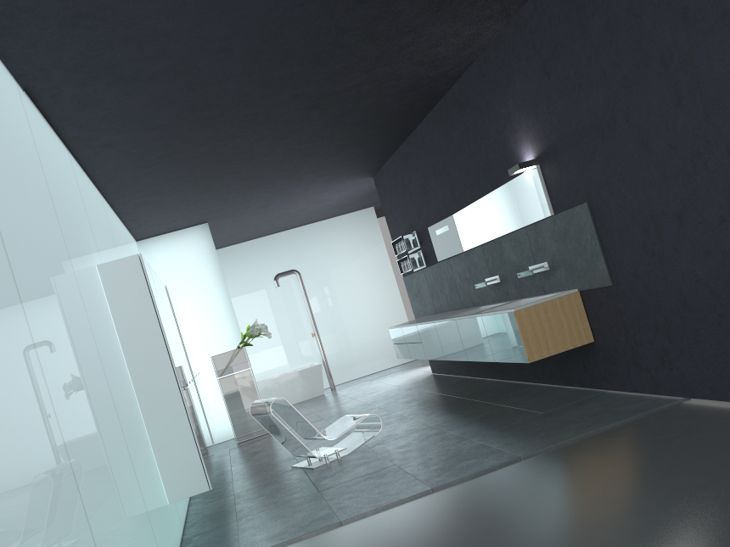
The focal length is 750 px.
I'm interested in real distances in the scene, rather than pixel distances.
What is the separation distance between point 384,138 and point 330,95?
2973 mm

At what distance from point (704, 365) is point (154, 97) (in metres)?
5.07

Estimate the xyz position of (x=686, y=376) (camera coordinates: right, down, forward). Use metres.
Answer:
(2.67, 0.86, 6.21)

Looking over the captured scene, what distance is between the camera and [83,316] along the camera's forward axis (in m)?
5.16

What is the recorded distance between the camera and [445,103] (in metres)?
9.63

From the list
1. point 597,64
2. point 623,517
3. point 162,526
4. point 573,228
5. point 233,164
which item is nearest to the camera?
point 623,517

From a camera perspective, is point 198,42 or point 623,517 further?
point 198,42

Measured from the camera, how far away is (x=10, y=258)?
3.59 metres

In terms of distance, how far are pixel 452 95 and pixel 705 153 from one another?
4.46 metres

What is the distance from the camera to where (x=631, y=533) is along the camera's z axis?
388 centimetres

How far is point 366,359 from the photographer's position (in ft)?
57.3

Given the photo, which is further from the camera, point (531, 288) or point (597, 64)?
point (531, 288)

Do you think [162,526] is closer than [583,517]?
No

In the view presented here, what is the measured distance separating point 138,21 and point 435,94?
4909 millimetres

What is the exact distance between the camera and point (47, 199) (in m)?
5.19

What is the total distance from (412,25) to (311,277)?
11054mm

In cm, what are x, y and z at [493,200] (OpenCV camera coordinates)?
(151, -86, 891)

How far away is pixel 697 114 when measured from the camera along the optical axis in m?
5.27

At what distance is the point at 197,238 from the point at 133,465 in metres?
8.28

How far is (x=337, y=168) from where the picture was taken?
1211 centimetres

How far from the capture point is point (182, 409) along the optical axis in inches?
263

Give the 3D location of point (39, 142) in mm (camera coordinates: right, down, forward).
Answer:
(-2403, -962, 5608)

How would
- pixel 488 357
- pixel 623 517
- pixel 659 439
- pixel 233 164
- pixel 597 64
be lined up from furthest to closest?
pixel 233 164 > pixel 488 357 > pixel 597 64 > pixel 659 439 > pixel 623 517
